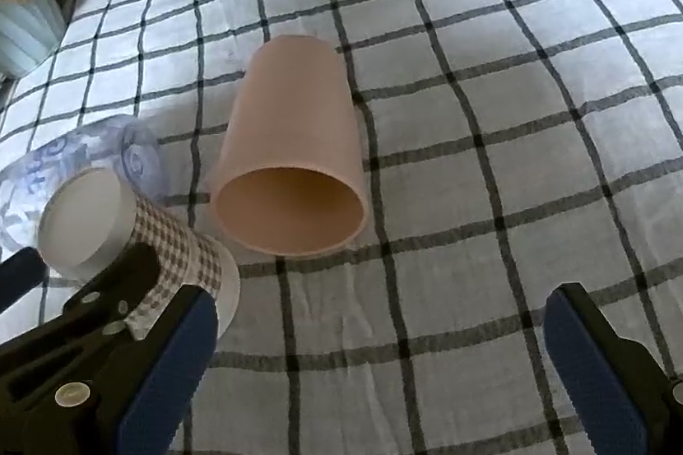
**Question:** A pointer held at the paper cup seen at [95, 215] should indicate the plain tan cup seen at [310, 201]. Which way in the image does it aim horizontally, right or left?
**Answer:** right

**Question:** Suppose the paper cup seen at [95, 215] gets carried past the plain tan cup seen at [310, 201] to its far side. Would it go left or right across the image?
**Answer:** right

